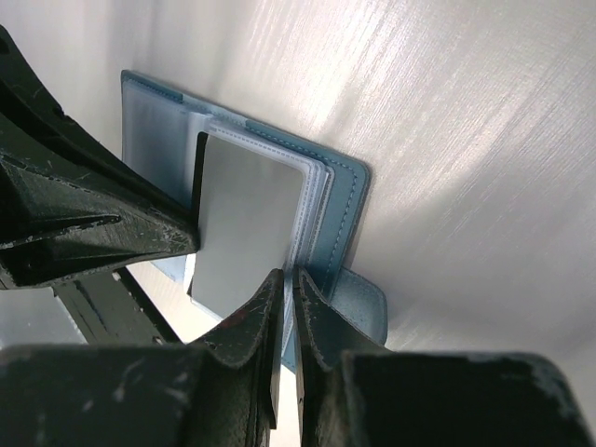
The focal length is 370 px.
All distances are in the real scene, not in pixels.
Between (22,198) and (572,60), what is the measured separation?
19.1 centimetres

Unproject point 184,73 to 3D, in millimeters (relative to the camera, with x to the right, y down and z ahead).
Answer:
(-53, -72, 170)

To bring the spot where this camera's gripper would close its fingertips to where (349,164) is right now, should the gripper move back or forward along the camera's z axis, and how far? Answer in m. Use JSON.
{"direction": "back", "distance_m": 0.023}

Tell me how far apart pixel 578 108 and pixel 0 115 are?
0.185 meters

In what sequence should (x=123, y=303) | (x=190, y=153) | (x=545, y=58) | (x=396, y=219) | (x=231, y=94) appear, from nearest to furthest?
(x=545, y=58) < (x=396, y=219) < (x=231, y=94) < (x=190, y=153) < (x=123, y=303)

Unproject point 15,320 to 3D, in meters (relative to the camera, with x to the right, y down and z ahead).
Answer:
(-0.407, 0.136, 0.520)

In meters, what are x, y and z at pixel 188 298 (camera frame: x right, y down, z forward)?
(-0.067, 0.044, 0.223)

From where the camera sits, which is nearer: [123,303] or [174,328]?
[174,328]

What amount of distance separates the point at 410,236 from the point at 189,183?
0.406ft

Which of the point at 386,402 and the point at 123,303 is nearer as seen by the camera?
the point at 386,402

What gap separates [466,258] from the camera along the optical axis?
0.110 m

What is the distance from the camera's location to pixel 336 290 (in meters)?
0.155

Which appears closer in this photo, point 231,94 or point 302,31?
point 302,31

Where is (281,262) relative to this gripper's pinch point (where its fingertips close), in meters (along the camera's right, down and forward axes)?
(-0.004, -0.004, 0.016)

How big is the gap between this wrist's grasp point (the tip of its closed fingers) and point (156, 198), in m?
0.072

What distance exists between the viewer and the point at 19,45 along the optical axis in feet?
0.941

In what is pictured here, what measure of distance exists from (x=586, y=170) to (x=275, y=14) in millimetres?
110

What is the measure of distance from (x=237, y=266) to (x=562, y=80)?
0.480 ft

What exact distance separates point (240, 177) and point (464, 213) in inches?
3.86

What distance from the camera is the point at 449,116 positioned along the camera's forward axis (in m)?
0.104

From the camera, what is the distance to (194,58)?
164 mm

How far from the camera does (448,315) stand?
11.8cm

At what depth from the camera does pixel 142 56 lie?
0.618ft

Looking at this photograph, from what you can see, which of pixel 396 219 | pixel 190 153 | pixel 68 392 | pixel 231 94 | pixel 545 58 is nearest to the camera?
pixel 68 392

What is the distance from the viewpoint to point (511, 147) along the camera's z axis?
9.6 centimetres

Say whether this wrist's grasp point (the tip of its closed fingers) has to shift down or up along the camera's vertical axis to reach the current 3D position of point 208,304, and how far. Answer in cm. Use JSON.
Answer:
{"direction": "down", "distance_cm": 2.5}

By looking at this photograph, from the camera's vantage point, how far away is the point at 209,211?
0.611 feet
